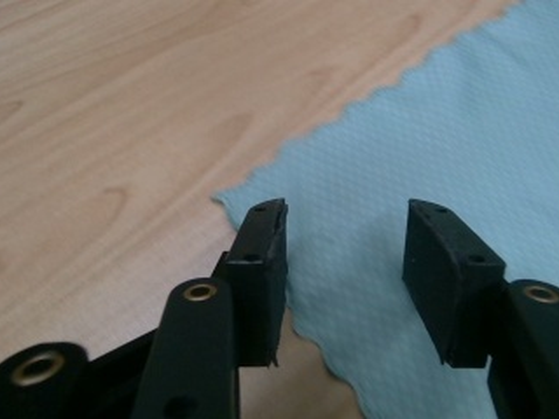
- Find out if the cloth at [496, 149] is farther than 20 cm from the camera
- nope
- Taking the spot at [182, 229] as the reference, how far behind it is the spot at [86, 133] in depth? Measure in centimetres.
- 2.2 cm
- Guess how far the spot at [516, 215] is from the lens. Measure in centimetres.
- 11.1 cm
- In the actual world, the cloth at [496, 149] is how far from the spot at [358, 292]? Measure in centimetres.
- 6.9 cm
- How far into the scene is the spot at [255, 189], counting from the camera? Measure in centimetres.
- 12.7 cm
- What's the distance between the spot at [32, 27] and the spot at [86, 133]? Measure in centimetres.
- 7.3 cm
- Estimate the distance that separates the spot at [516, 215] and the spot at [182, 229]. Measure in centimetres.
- 10.5 cm
